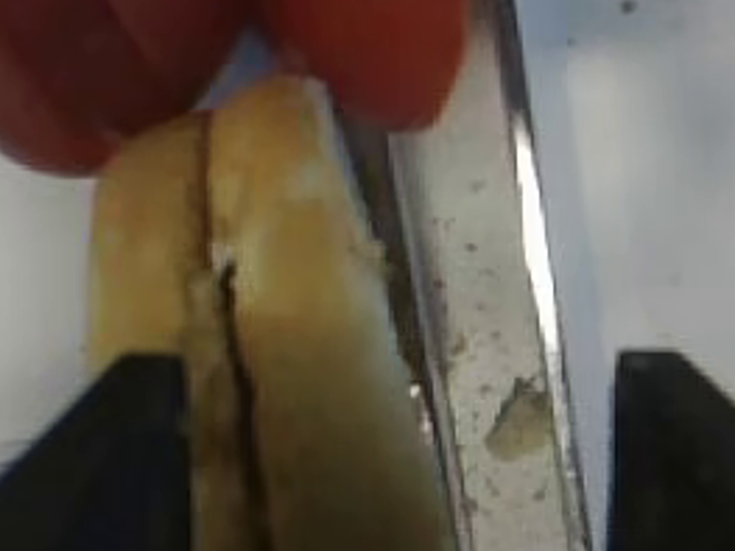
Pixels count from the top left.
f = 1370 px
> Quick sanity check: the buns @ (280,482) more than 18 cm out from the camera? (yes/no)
no
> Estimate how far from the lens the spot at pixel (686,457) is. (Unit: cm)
9.7 cm
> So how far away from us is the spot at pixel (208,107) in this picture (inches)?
6.8 in
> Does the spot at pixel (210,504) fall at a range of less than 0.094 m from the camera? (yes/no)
no
